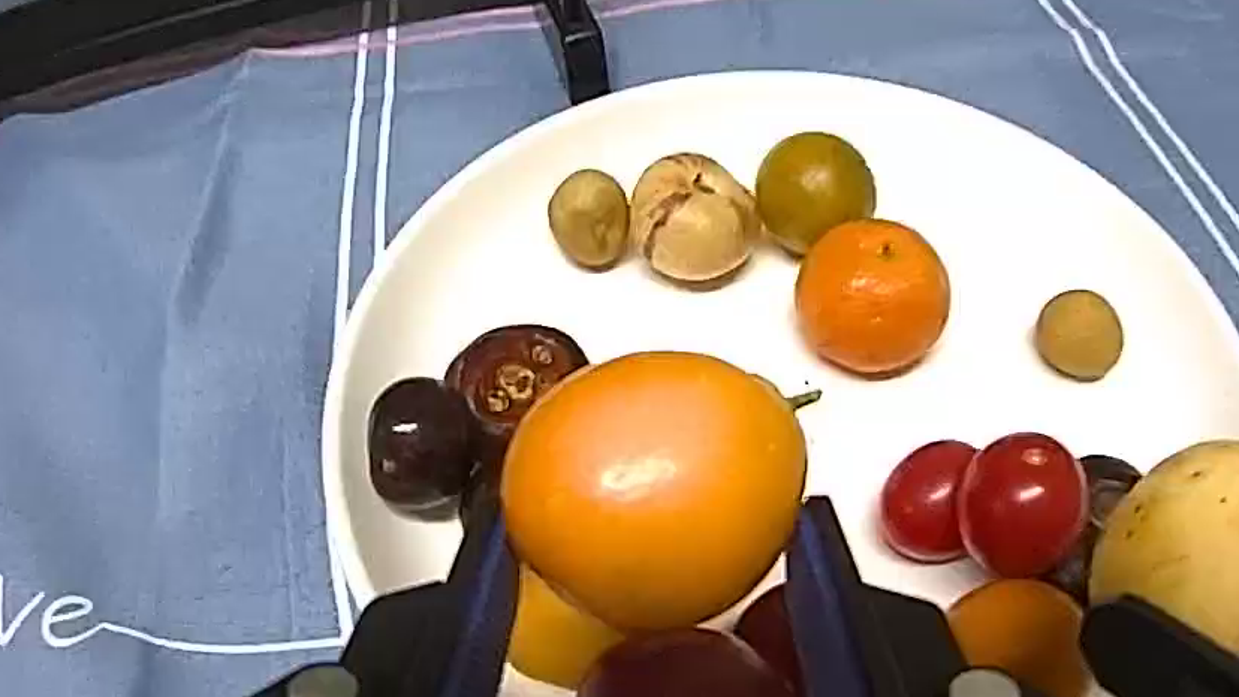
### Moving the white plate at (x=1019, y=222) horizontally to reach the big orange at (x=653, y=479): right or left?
left

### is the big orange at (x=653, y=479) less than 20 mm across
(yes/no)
no

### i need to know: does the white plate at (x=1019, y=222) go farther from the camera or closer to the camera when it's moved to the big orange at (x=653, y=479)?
closer

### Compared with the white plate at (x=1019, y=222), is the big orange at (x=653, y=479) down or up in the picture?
down

